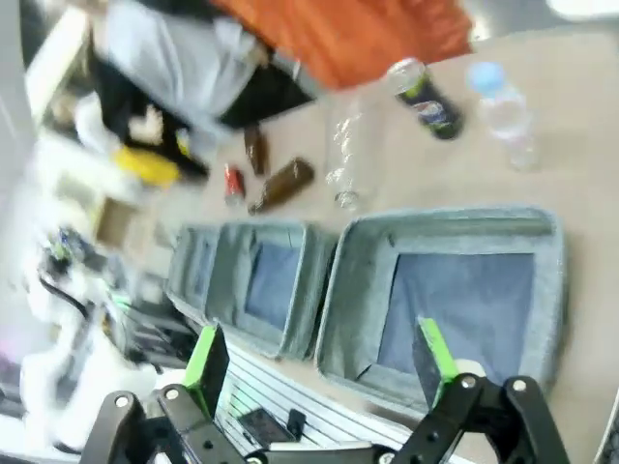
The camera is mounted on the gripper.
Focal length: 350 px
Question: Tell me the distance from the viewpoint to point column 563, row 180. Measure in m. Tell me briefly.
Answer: Approximately 0.345 m.

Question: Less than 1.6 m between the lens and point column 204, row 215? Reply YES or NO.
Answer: YES

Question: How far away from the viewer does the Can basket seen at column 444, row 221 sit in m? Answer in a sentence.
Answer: It's 0.397 m away.

